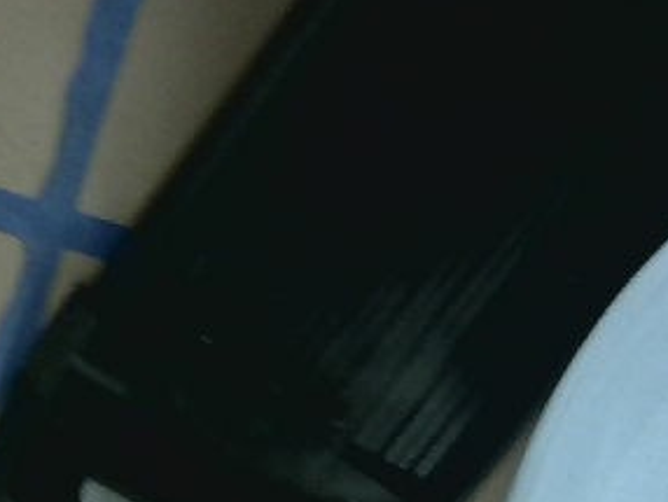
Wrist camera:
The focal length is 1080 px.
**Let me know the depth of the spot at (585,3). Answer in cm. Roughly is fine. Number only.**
25

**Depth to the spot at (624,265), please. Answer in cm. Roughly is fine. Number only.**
26

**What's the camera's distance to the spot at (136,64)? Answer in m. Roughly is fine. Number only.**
0.25

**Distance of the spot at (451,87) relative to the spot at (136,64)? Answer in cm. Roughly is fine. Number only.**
7

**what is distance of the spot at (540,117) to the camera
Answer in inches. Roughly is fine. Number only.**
10

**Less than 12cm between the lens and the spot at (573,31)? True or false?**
False

